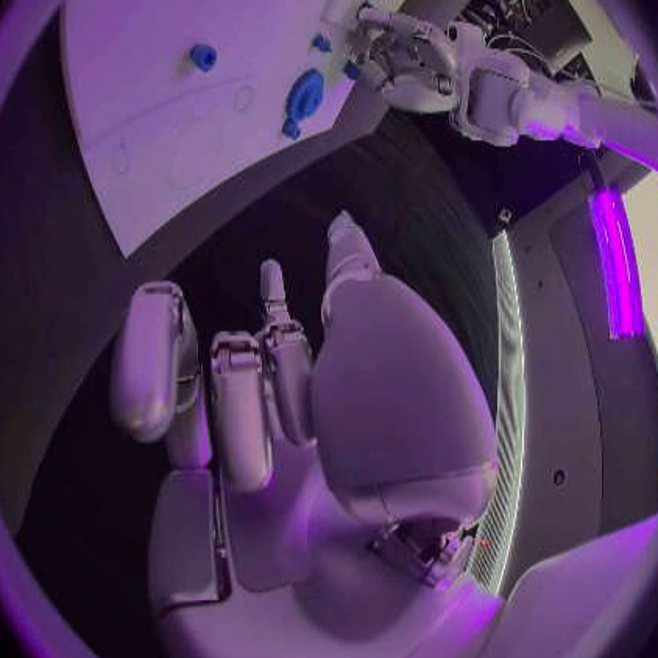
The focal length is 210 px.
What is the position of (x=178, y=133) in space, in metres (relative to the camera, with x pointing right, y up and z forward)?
(-0.119, 0.122, 0.111)

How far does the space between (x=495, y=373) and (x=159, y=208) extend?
6.191 feet

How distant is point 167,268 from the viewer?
23.7 cm

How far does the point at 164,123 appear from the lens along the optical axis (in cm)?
9.4

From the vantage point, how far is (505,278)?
6.066ft

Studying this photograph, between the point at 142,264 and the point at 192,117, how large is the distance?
0.492 ft

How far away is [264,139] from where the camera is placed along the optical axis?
217mm

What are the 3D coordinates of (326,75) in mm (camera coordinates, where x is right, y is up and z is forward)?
(-2, 272, 202)

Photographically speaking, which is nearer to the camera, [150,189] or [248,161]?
[150,189]

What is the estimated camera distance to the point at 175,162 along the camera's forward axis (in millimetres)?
130

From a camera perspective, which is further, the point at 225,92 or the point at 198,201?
the point at 198,201

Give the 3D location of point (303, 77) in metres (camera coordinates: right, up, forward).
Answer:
(-0.029, 0.231, 0.172)

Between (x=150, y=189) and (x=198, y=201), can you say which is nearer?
(x=150, y=189)

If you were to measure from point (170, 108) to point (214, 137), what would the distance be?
0.06 metres

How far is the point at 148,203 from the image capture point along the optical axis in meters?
0.13

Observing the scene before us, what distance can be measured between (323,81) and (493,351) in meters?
1.82

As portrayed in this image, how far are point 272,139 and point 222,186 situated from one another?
8.4cm

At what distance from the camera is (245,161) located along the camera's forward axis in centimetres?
21.8

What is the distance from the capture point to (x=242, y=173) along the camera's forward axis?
243 millimetres

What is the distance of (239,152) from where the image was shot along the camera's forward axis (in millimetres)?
196
